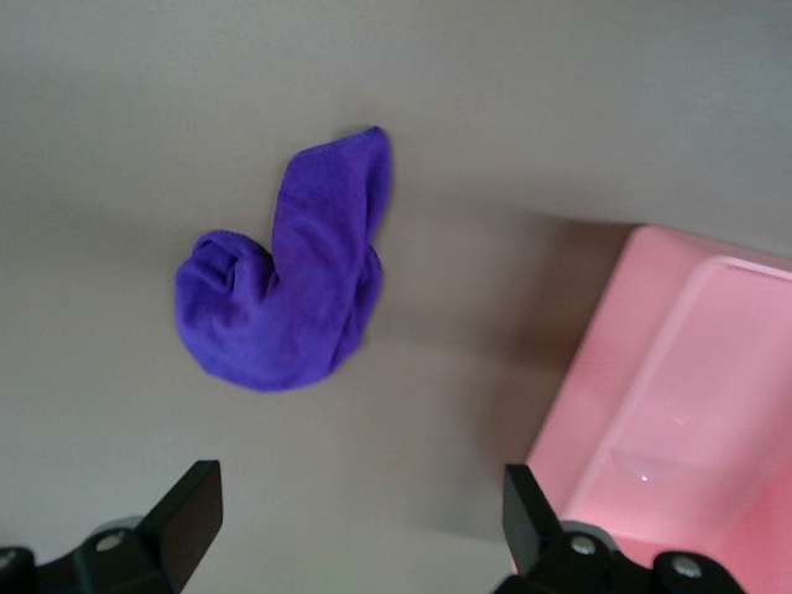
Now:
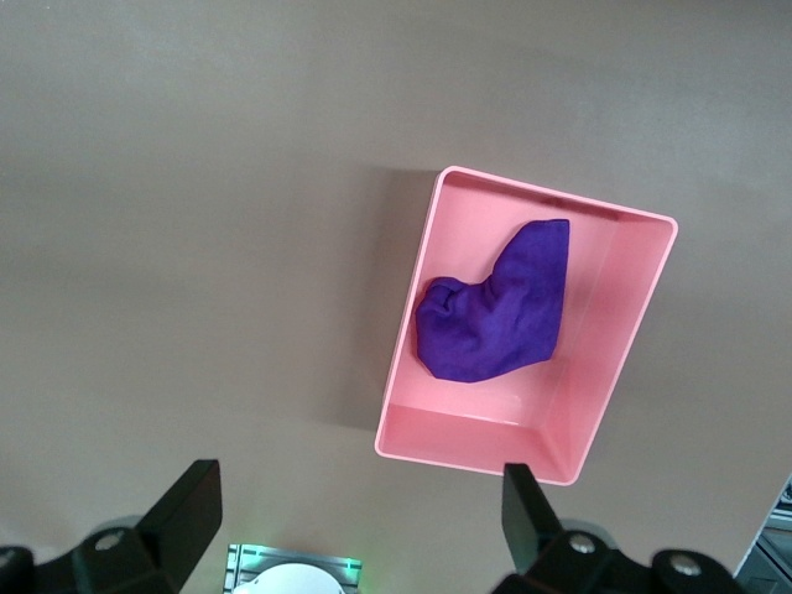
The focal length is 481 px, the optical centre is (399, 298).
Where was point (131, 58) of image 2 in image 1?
[175, 39]
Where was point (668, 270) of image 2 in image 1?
out of view
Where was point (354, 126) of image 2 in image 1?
[517, 154]
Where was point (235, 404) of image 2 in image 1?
[310, 504]
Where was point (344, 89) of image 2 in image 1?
[509, 95]
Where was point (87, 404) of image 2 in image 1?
[120, 494]
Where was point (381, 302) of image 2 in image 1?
[520, 395]
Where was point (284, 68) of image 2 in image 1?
[416, 59]
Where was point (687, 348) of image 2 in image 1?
out of view
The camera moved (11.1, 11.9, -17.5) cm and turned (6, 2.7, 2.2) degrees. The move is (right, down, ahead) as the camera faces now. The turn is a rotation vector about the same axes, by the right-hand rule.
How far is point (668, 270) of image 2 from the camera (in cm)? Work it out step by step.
In image 1: out of view, so can't triangulate
Depth ≈ 58.6 cm
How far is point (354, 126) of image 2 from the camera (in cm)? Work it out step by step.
In image 1: (517, 154)
Lens distortion: small
Without the rotation = (517, 154) rotated by (-6, -2.7, -2.2) degrees = (486, 205)
Disparity in x = 486 - 354 = 132 px
Pixels from centre = 486 - 399 = 87 px
Depth = (focal length · move right - pixels from centre · move ahead) / disparity = (481 · 11.1 - 87 · (-17.5)) / 132 = (5339.1 - (-1522.5)) / 132 = 6861.6 / 132 = 52.0 cm
